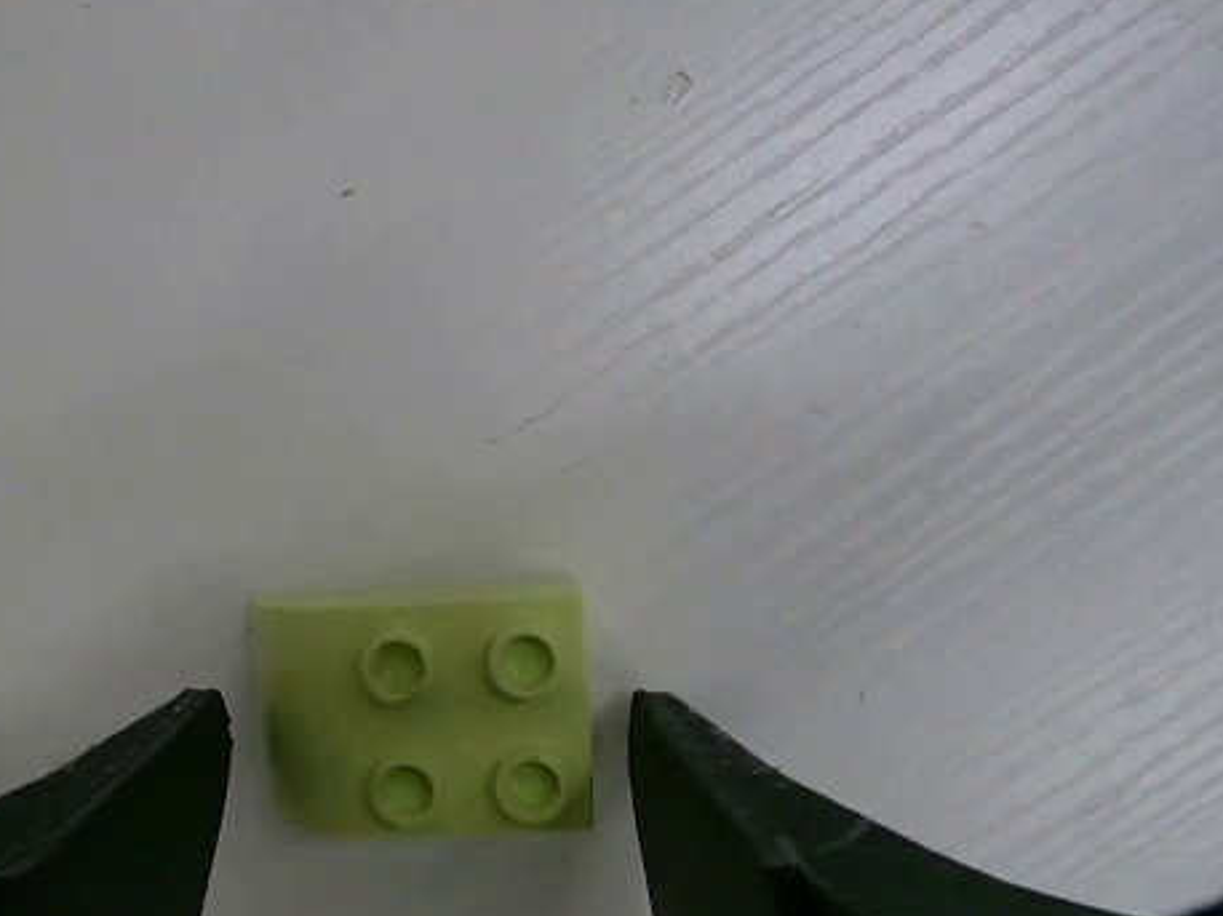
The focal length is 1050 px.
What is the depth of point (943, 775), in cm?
15.1
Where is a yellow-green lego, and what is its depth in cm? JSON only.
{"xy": [428, 711], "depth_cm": 14.1}
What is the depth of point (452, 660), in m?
0.14
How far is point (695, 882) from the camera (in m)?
0.11
